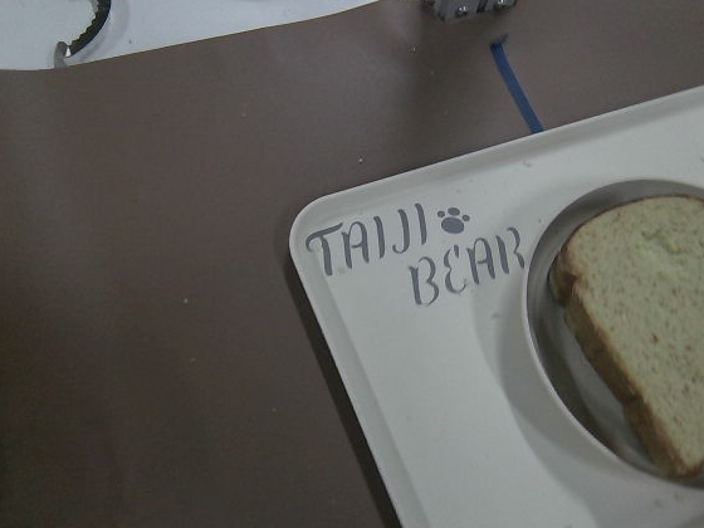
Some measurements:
Does the camera see pixel column 262, row 86 at a greater distance than pixel column 680, row 402? -> yes
What is the depth value of pixel column 571, row 289? Roughly is fine. Use a full sentence. -> Pixel column 571, row 289 is at a depth of 33 cm.
what depth is pixel column 650, row 301 at
Roughly is fine. Use a full sentence. -> Relative to the camera, pixel column 650, row 301 sits at a depth of 31 cm.
Let me know the depth of pixel column 497, row 58. Roughly is fine. Use a full sentence. -> The estimated depth of pixel column 497, row 58 from the camera is 44 cm.
Is pixel column 361, row 72 farther from the camera than pixel column 235, row 500? -> yes
